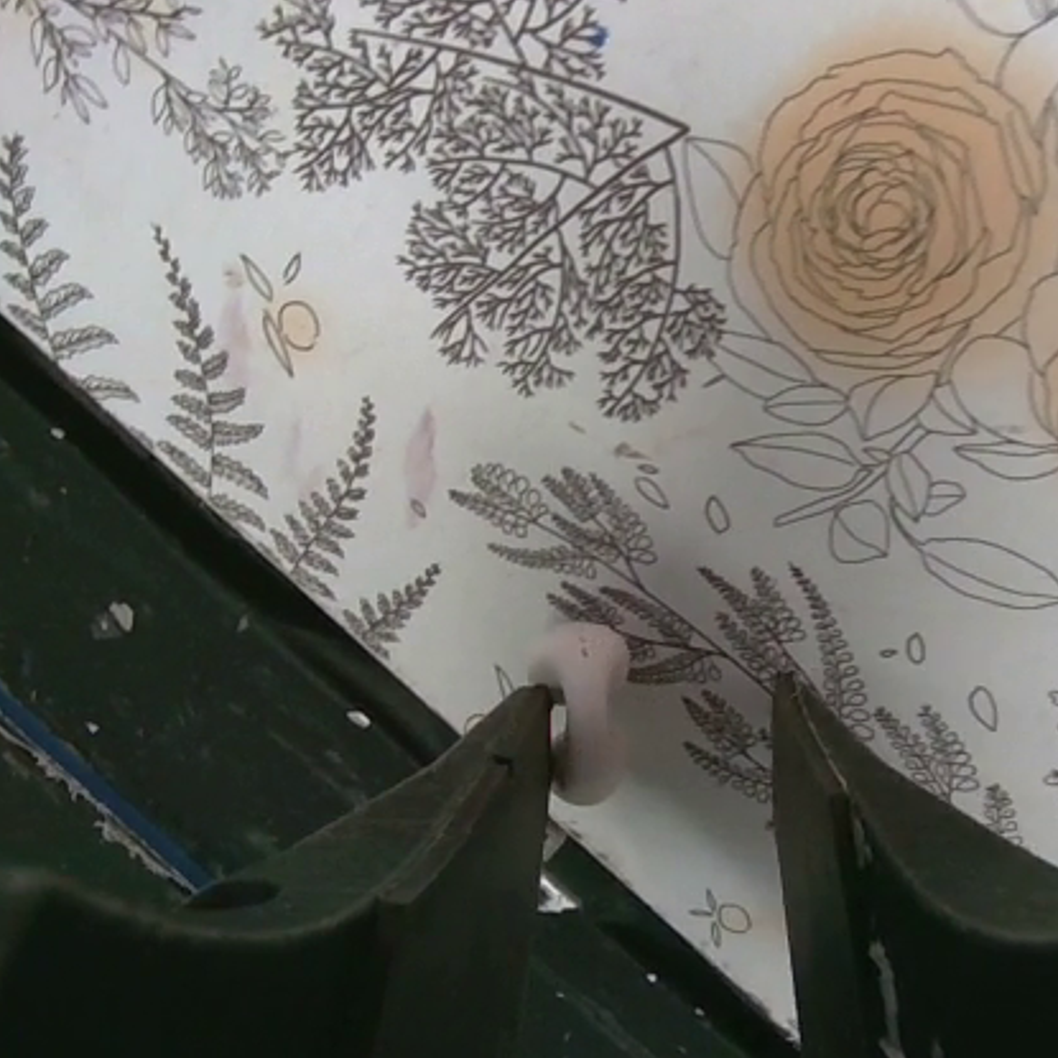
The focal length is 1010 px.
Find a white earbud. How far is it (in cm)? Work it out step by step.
Position in the image: (582, 659)
Edge pixels: (575, 804), (579, 626)
Apparent size = √((579 − 575)² + (804 − 626)²) = 178 px
Real size ≈ 2.8 cm
Distance from the camera = focal length × real size ÷ apparent size = 1010 × 2.8 ÷ 178 = 15.9 cm
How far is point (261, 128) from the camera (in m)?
0.146
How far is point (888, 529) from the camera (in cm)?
14.0
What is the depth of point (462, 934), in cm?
8.4
